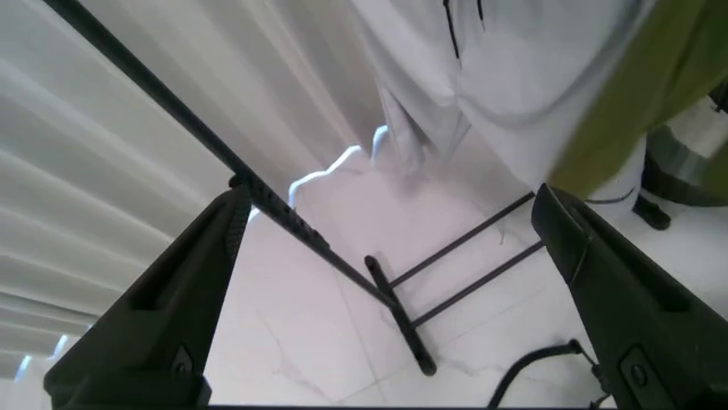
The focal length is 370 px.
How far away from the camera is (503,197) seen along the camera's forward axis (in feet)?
3.91

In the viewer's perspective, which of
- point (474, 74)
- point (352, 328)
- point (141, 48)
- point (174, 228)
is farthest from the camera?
point (174, 228)

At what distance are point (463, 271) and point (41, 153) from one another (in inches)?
49.81

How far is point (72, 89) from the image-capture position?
0.95 m

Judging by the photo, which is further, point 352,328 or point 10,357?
point 10,357

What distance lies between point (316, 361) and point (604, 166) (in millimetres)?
955

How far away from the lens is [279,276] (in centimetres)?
138.8

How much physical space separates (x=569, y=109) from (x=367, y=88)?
88.5cm

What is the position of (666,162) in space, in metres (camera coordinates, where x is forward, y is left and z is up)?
(0.862, -0.713, 0.105)

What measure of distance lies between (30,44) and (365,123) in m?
0.98

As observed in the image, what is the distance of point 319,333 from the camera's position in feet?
3.97

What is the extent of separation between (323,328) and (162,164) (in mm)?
768

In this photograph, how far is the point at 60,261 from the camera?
4.227 feet

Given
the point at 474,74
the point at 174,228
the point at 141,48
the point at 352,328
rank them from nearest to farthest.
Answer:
the point at 474,74
the point at 141,48
the point at 352,328
the point at 174,228

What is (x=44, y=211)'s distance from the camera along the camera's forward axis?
3.716ft

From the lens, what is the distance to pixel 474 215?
1.20 meters

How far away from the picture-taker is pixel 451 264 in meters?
1.15

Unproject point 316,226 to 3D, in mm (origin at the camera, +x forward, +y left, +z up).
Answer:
(1437, 180, -75)

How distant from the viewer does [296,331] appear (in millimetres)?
1244

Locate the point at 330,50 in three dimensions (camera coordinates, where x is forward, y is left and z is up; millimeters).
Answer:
(1155, 103, 490)

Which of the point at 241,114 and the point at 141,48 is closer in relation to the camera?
the point at 141,48

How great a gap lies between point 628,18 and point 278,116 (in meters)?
1.06
